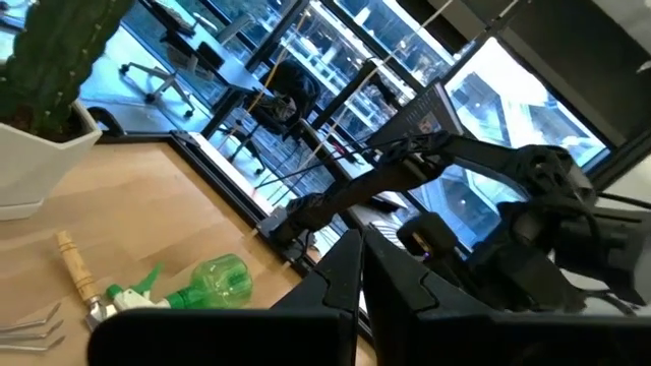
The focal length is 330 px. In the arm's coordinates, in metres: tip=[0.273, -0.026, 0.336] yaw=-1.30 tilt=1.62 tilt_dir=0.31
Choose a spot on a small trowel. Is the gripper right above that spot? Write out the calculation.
Small trowel: at (89, 289)
Going straight down, the gripper lands: below the image
Gap right in the image ~ -0.085 m
Gap up in the image ~ 0.234 m
Image right, in the arm's axes = (cos(yaw), sin(yaw)) = (cos(-1.30), sin(-1.30)) = (0.267, -0.964)
Image up, in the arm's axes = (-sin(yaw), cos(yaw)) = (0.964, 0.267)
Move = gap right * image right + gap up * image up = -0.085 * (0.267, -0.964) + 0.234 * (0.964, 0.267) = (0.203, 0.144) m
Goal = tip + move = (0.273, -0.026) + (0.203, 0.144) = (0.476, 0.118) m
Length of the move = sqrt(0.203**2 + 0.144**2) = 0.249 m
Lined up (within 0.02 m)? 0.249 >= 0.02, so no
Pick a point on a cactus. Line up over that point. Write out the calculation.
Cactus: at (71, 25)
Going straight down, the gripper lands: below the image
Gap right in the image ~ -0.263 m
Gap up in the image ~ 0.249 m
Image right, in the arm's axes = (cos(yaw), sin(yaw)) = (cos(-1.30), sin(-1.30)) = (0.267, -0.964)
Image up, in the arm's axes = (-sin(yaw), cos(yaw)) = (0.964, 0.267)
Move = gap right * image right + gap up * image up = -0.263 * (0.267, -0.964) + 0.249 * (0.964, 0.267) = (0.170, 0.320) m
Goal = tip + move = (0.273, -0.026) + (0.170, 0.320) = (0.443, 0.294) m
Length of the move = sqrt(0.170**2 + 0.320**2) = 0.362 m
Lined up before the move (within 0.02 m)? 0.362 >= 0.02, so no
